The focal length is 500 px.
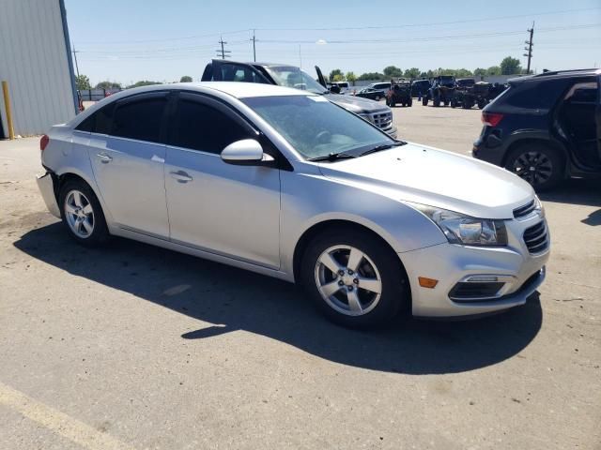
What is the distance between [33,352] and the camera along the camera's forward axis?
326 centimetres

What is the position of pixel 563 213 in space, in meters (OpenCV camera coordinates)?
(3.35, -0.15, 6.41)

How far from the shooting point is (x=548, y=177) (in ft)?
23.7

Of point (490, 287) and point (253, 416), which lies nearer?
point (253, 416)

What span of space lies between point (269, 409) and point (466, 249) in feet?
4.96

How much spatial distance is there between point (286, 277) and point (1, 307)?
87.3 inches

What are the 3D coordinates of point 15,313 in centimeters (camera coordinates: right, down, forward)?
(-215, 67, 380)

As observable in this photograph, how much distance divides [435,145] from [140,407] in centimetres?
1087

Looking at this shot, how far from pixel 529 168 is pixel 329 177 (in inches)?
197

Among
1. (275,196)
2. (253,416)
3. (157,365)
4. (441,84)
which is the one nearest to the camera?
(253,416)

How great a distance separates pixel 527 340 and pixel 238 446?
81.1 inches

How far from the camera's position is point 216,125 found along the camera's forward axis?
13.4ft

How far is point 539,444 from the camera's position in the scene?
242 cm

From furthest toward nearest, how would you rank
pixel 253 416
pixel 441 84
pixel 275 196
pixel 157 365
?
pixel 441 84, pixel 275 196, pixel 157 365, pixel 253 416

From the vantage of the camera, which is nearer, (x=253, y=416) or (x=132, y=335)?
(x=253, y=416)

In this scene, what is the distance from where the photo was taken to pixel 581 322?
3592 mm

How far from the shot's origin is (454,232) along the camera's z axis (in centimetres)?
313

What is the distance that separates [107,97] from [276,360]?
323cm

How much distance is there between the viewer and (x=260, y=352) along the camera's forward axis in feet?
10.6

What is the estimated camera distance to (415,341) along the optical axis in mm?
3373

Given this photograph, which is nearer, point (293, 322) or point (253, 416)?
point (253, 416)

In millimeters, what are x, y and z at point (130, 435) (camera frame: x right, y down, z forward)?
(-839, 1044, 2496)

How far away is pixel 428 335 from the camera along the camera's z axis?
3.47 m
